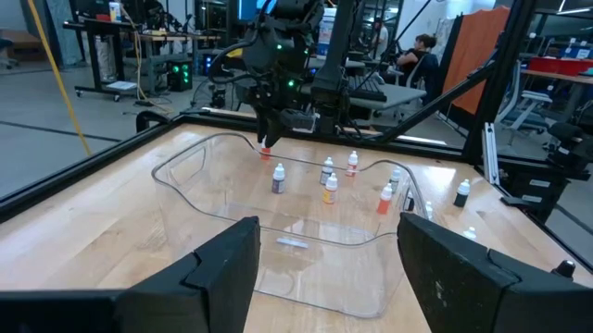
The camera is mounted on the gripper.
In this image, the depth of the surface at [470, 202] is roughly 0.54 metres.
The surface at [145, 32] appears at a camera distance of 3.46 metres.
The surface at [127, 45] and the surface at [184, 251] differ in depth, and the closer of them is the surface at [184, 251].
